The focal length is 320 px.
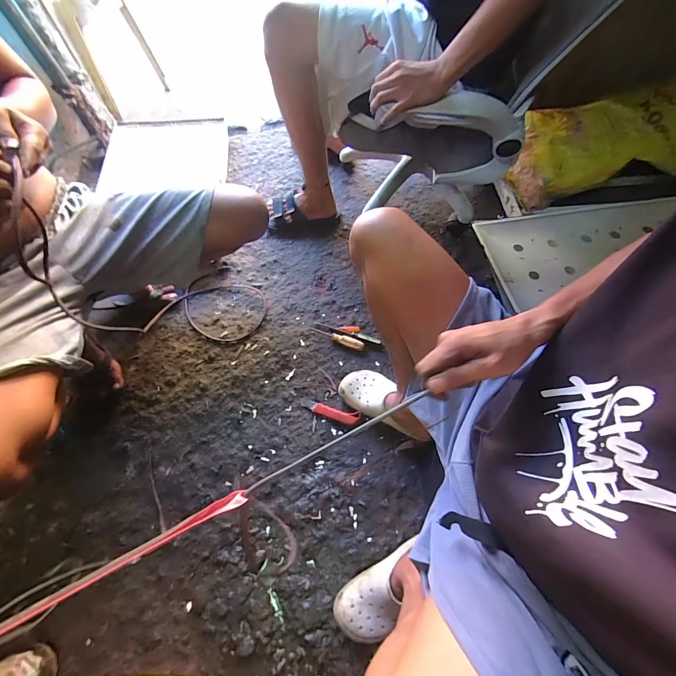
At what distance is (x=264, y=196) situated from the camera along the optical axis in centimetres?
118.3

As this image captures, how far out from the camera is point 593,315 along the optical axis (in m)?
0.302

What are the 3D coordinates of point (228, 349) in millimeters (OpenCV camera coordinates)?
(-310, 33, 914)

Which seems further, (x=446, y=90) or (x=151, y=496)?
(x=151, y=496)

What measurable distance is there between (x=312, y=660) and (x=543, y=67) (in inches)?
47.81

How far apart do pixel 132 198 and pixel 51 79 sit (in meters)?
0.834

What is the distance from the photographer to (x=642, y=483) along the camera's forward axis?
21.4 cm

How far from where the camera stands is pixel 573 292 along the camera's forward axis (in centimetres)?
36.4

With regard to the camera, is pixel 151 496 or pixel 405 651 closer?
pixel 405 651

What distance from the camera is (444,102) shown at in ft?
2.056

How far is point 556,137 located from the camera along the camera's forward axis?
0.922 metres

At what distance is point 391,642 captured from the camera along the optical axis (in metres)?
0.431

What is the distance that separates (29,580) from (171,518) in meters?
0.287

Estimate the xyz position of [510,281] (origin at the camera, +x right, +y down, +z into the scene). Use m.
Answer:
(0.467, -0.152, 0.874)

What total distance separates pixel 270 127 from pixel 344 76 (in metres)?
0.752

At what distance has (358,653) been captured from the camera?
624 mm

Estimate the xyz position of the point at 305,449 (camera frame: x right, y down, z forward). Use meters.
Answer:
(-0.079, 0.274, 0.793)

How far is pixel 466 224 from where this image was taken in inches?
40.75

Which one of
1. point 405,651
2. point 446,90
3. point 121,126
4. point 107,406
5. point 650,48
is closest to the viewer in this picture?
point 405,651

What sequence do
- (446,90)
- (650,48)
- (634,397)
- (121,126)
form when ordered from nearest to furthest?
(634,397) → (446,90) → (650,48) → (121,126)

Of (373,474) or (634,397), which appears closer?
(634,397)

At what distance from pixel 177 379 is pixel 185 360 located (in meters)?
0.056

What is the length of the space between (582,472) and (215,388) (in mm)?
797
